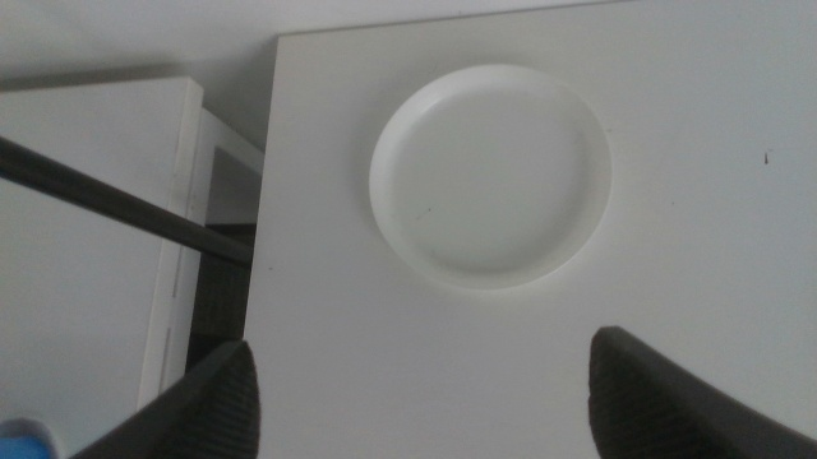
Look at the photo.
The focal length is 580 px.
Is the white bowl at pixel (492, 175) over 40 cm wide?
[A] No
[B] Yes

A

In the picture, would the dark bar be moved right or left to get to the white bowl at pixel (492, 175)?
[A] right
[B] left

A

